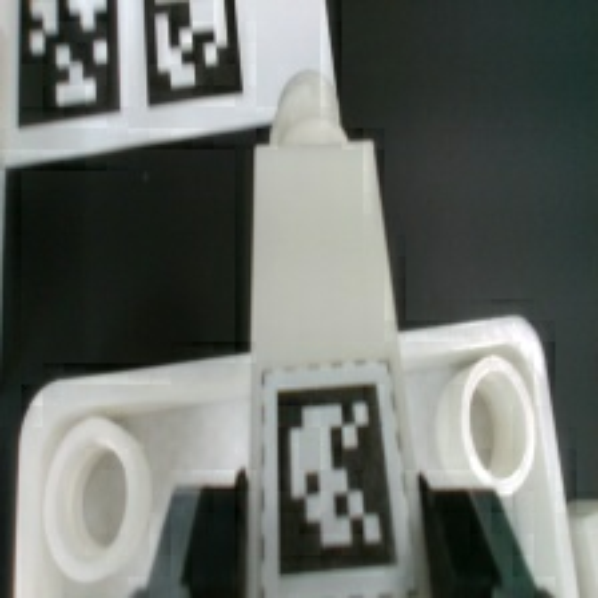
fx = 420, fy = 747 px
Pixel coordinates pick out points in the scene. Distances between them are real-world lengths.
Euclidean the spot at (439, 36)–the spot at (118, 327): 19.4 cm
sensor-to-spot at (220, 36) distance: 22.7 cm
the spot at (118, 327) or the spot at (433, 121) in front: the spot at (118, 327)
